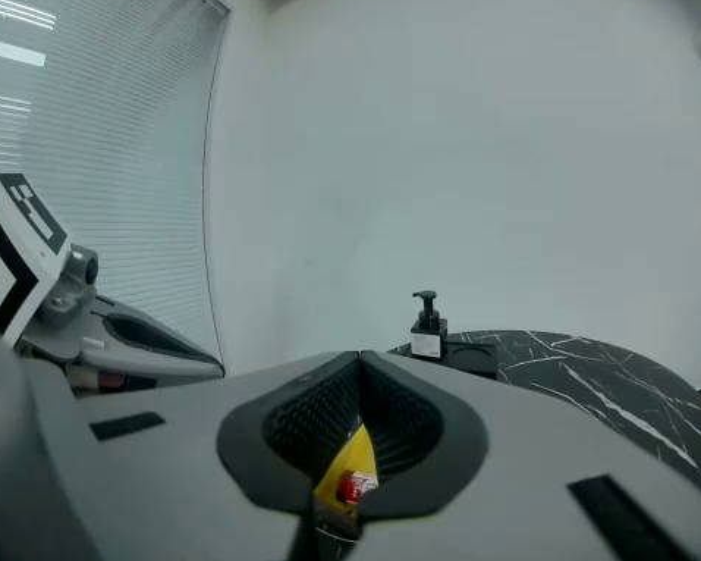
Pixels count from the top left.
From where the picture was taken, point (318,156) is about 77.5 cm away.
The vector from point (452,179) to point (399,367) has a length of 74.0 cm.
In this photo, of point (399,367) and point (254,116), the more distant one is point (254,116).
